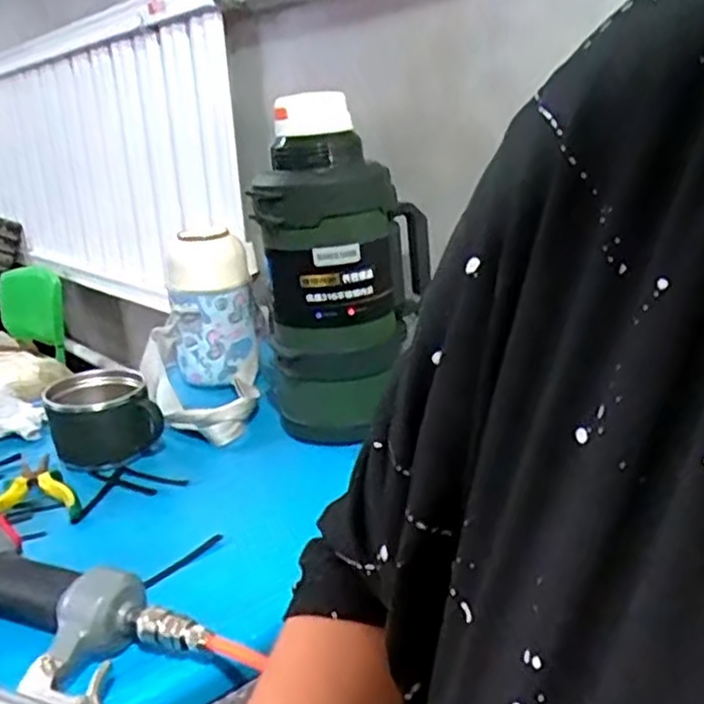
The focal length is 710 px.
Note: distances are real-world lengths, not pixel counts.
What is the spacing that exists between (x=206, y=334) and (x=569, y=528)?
812 mm

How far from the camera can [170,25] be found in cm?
110.0

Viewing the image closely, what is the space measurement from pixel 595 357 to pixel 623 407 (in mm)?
23

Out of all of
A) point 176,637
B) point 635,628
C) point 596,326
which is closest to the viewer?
point 635,628

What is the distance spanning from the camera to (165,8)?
3.516 feet

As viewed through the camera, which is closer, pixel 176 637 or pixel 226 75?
pixel 176 637

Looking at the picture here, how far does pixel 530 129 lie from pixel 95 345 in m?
1.911

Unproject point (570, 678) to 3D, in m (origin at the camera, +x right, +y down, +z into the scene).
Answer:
(0.048, 0.072, 0.156)

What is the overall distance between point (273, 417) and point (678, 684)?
762mm

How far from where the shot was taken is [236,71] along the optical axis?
3.467ft

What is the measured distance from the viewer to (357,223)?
723 mm

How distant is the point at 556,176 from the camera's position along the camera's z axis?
213mm

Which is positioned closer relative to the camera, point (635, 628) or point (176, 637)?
point (635, 628)

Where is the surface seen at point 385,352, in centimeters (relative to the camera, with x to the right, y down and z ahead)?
(3.7, 0.1, 78.6)

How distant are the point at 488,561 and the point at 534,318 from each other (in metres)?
0.072

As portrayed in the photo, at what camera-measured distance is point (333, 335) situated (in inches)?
29.28

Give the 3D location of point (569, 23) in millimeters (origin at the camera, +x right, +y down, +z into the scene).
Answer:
(212, -321, 695)

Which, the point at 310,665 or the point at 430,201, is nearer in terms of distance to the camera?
the point at 310,665

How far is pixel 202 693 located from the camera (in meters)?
0.477

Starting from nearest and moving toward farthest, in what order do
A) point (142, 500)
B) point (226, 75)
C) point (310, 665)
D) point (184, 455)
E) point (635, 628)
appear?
point (635, 628) < point (310, 665) < point (142, 500) < point (184, 455) < point (226, 75)

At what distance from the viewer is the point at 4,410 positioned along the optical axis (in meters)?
0.884

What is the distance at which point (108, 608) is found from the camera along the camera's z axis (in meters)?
0.474

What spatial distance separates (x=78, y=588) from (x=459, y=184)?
0.608 m
